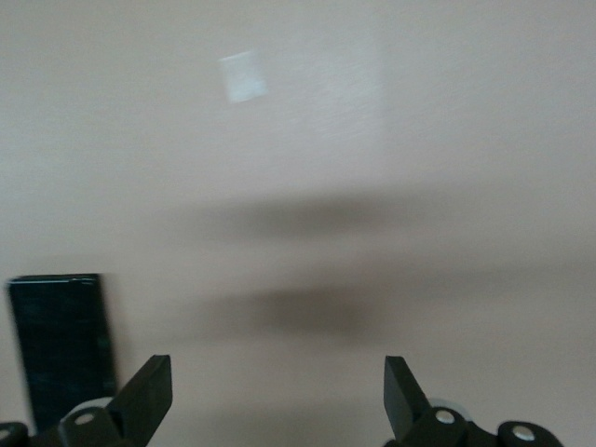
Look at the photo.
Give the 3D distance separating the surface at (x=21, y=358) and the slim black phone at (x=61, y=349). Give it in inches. ~1.4 inches.
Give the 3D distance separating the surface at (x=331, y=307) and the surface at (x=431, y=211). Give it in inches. ~4.0 inches.
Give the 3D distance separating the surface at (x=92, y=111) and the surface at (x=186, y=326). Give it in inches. ~6.8 inches.
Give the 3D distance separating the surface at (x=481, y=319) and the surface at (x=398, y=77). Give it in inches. ~7.3 inches.
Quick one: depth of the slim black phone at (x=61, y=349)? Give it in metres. ~0.283 metres.
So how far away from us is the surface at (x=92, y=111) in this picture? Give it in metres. ~0.254 metres.
